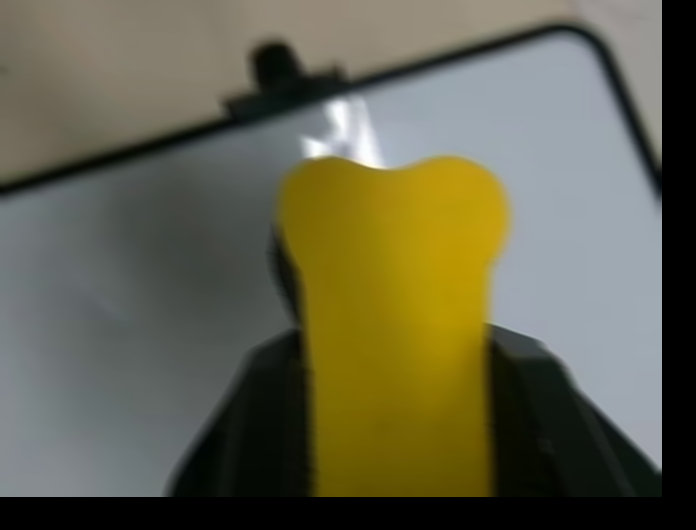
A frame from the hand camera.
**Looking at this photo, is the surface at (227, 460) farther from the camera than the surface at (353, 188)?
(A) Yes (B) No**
(B)

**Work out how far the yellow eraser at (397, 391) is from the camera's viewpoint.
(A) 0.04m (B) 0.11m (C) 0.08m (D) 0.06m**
(C)

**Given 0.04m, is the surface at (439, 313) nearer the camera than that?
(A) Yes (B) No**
(B)

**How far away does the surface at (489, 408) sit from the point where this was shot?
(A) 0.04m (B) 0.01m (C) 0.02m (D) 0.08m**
(D)

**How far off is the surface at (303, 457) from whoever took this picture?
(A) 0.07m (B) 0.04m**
(A)

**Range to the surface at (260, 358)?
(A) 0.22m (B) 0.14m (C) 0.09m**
(C)

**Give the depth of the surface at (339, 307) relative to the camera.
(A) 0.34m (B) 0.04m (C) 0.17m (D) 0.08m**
(D)

